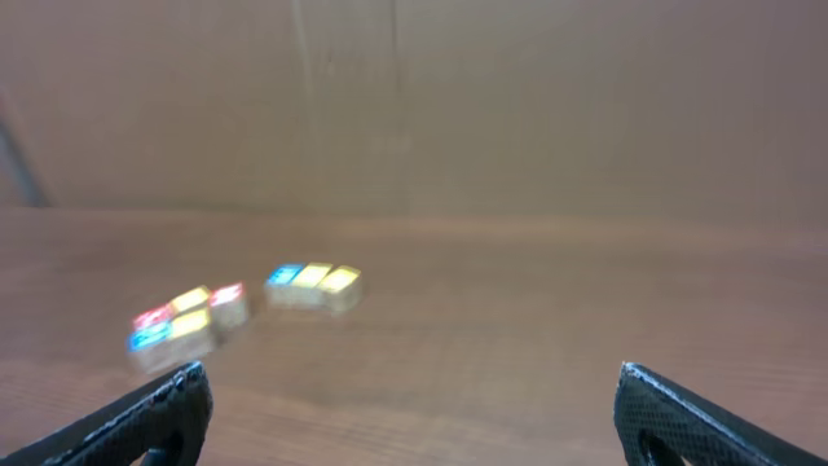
How much space is there between your fingertips and the yellow block at (190,322)?
A) 11.3cm B) 36.5cm C) 20.3cm D) 65.5cm
B
